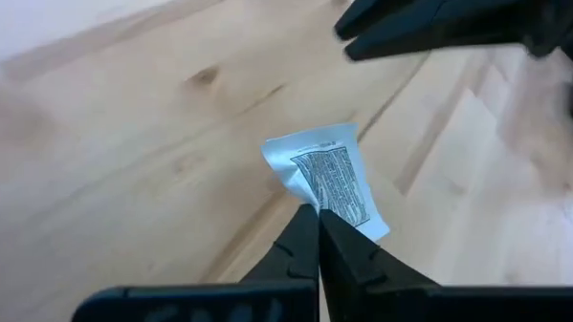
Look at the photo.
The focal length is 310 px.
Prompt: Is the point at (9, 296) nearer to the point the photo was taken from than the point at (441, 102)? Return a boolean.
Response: true

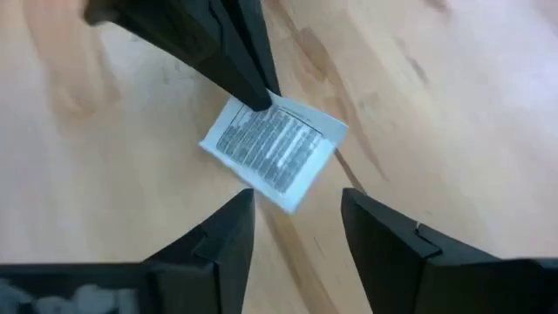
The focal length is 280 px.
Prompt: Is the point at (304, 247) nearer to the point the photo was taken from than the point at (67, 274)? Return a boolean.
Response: false

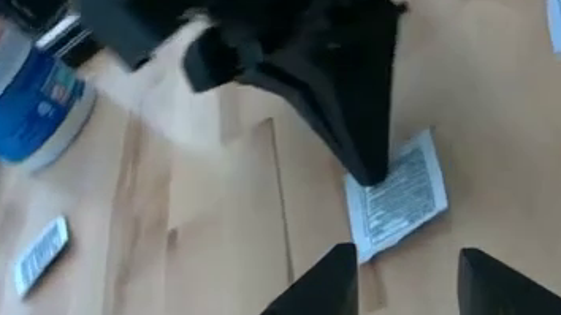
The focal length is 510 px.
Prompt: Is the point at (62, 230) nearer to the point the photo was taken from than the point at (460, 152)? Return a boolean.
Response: false

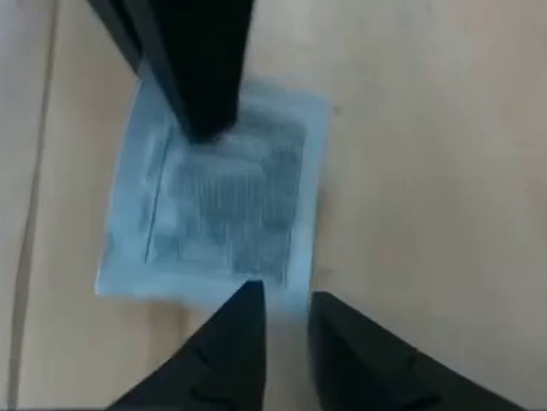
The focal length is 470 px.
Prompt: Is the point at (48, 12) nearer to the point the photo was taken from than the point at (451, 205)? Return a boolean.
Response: false

